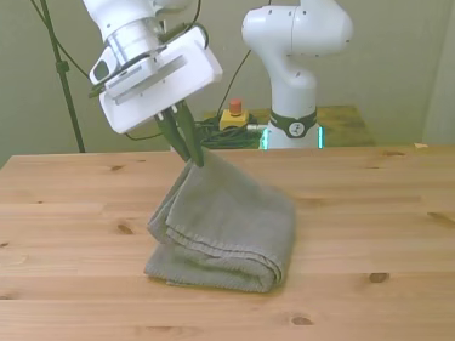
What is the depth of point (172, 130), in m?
0.725
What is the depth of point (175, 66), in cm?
68.7
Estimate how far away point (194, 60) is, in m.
0.670
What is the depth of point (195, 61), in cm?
67.0
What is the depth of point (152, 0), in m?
0.713
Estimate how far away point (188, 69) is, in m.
0.678
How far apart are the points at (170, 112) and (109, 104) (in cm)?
10.3
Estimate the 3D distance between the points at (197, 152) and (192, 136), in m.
0.025
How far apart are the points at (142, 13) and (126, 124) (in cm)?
16.6
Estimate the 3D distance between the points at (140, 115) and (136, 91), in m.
0.037
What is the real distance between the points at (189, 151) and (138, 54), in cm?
15.7
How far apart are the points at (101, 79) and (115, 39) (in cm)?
7.1
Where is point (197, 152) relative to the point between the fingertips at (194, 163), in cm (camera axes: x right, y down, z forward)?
0.4, -1.7, -0.3
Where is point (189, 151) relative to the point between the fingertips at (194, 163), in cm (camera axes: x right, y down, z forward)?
-0.6, -1.8, -1.6
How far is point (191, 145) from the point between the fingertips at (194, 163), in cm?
3.1
